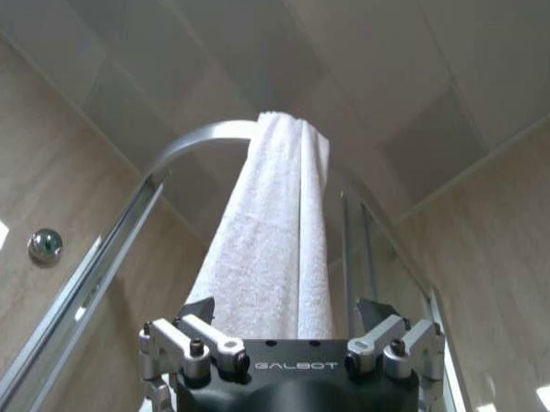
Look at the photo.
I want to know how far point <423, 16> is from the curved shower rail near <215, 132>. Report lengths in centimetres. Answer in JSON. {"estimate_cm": 72.1}
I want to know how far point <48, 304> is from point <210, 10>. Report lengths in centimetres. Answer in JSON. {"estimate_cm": 89.9}
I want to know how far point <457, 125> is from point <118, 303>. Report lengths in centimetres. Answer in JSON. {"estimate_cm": 134.5}
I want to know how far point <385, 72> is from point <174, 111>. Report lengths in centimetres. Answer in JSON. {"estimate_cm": 81.8}
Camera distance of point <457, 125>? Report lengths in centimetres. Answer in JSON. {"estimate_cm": 109.6}
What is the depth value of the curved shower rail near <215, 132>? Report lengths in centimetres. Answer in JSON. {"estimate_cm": 81.7}
